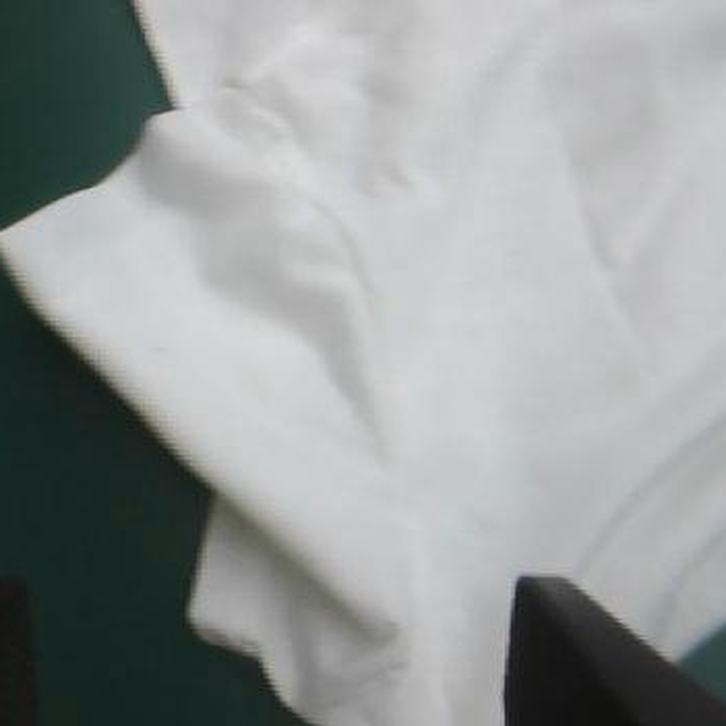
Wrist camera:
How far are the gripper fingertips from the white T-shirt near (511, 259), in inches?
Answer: I estimate 9.9 inches.
